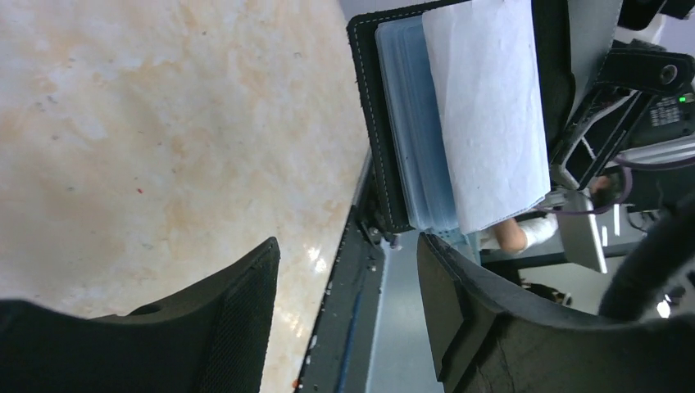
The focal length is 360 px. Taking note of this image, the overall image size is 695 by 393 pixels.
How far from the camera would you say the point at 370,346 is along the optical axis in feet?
1.438

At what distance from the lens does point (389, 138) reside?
0.167 m

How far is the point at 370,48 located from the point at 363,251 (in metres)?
0.356

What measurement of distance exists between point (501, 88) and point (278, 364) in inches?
10.23

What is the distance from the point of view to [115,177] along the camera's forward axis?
0.196 m

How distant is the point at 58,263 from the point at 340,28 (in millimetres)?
566

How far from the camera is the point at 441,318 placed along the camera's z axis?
112 millimetres

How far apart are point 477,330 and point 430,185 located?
0.300ft

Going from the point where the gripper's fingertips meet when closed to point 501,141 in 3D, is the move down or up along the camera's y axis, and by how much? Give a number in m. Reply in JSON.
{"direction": "up", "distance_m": 0.044}

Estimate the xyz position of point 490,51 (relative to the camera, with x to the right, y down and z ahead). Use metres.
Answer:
(0.056, -0.059, 0.145)

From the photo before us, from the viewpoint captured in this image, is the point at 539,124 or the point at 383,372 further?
the point at 383,372

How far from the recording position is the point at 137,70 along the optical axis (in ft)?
0.730

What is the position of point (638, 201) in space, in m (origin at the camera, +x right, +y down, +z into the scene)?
(0.713, 0.011, 0.874)

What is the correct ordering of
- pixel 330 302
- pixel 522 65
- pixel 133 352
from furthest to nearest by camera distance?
pixel 330 302 > pixel 522 65 > pixel 133 352

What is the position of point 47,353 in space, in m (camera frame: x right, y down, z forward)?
(-0.033, 0.017, 0.038)

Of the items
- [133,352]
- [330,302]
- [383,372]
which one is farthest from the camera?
[383,372]

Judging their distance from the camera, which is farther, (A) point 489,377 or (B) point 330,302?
(B) point 330,302

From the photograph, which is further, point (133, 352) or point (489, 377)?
point (489, 377)

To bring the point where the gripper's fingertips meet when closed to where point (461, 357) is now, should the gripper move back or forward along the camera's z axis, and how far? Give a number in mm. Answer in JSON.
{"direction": "back", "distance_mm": 57}

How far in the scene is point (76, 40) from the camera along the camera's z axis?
19.2 centimetres

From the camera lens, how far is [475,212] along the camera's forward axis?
0.161 m

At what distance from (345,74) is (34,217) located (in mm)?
495

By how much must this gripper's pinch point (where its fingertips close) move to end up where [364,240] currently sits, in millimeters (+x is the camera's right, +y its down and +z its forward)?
(15, 42, 349)

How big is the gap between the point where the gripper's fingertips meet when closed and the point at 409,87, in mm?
73

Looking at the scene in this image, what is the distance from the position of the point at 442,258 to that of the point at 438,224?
4.9 centimetres

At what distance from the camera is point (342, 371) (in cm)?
36.7

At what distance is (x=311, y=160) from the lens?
41.1cm
